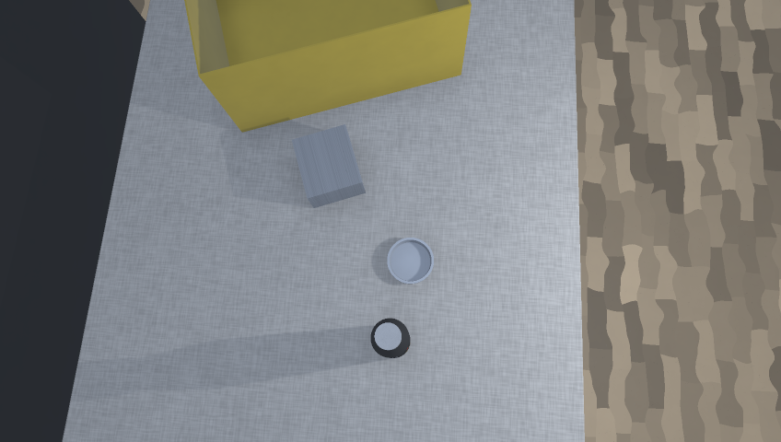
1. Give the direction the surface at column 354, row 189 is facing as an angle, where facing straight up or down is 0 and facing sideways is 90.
around 89°
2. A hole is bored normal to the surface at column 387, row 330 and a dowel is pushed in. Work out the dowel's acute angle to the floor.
around 90°
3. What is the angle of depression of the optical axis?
around 75°
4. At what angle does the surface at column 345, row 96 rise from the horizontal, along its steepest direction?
around 90°
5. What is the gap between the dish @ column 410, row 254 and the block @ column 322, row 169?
around 8.9cm
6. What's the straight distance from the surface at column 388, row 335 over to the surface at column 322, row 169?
around 26.7cm
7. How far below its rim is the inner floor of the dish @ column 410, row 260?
around 0.9cm
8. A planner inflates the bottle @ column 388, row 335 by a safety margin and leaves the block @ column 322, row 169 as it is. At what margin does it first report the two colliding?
around 19.2cm
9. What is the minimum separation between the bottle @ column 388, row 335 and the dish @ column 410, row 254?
around 5.6cm
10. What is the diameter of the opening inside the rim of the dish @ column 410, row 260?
around 5.9cm
